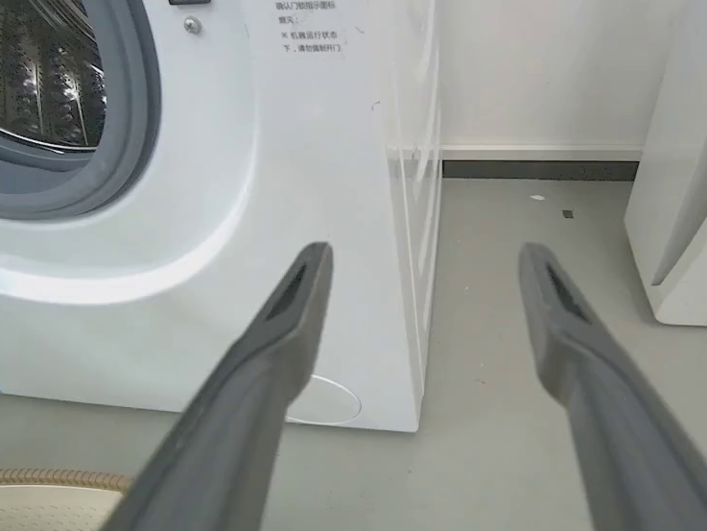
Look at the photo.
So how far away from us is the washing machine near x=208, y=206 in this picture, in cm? approximately 36.0 cm
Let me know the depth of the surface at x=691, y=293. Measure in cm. approximately 52.7 cm
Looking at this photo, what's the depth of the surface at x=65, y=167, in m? approximately 0.454 m
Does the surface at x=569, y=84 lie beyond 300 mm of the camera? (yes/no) yes
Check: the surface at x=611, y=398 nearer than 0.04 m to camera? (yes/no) no
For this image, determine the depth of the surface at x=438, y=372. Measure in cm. approximately 61.5 cm
